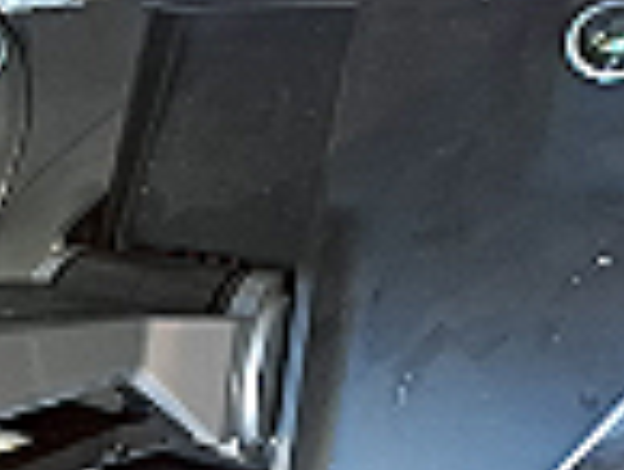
The distance from the camera to the spot at pixel [221, 344] is 31.2 centimetres.
As for the spot at pixel [498, 209] and the spot at pixel [331, 54], the farther away is the spot at pixel [331, 54].
From the viewpoint of this photo, the spot at pixel [414, 48] is 45.1 centimetres away.
From the viewpoint of this photo, the spot at pixel [453, 16] is 44.9 centimetres away.
Measured from the camera, the spot at pixel [498, 3] is 44.2 centimetres away.
Straight-line distance, the spot at pixel [221, 344] to the spot at pixel [498, 3]: 32.4 centimetres.
The distance of the spot at pixel [601, 408] from the spot at pixel [331, 54] is about 34.1 centimetres.
